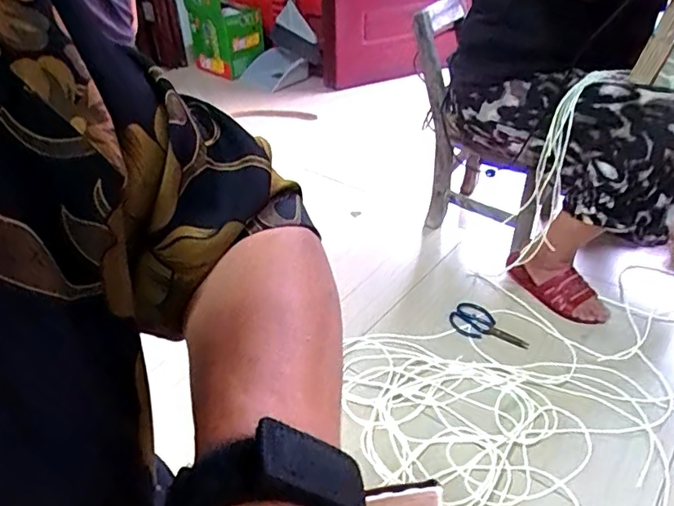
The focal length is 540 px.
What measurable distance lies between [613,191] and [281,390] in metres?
0.976

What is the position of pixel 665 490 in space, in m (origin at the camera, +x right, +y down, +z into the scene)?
(0.538, 0.390, 0.887)

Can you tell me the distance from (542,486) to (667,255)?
0.797 meters

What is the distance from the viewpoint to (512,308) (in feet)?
4.049

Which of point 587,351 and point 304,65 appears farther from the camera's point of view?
point 304,65

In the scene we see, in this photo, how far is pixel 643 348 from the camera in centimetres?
114.4

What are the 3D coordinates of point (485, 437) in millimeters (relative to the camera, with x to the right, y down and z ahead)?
(264, 328, 963)

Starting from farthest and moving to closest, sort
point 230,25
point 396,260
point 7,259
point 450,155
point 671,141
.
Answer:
point 230,25 > point 396,260 > point 450,155 > point 671,141 > point 7,259

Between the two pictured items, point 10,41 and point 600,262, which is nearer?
point 10,41

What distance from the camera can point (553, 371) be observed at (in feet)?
3.610

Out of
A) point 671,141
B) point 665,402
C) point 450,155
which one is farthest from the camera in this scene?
point 450,155

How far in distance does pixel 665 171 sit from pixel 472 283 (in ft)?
1.725

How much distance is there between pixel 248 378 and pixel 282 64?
2.546 m

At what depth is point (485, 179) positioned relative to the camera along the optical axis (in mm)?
1394

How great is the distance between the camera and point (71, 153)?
0.620 ft

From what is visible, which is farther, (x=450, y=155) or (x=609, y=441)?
(x=450, y=155)

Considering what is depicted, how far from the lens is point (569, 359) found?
112.7 cm

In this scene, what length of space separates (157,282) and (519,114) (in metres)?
0.999

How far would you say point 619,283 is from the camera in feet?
4.298

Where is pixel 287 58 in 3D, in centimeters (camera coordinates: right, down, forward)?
(-23.0, -90.5, 251.6)

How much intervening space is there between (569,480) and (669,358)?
0.408 m

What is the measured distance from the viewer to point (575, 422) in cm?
100.0

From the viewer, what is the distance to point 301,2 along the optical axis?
7.636 feet
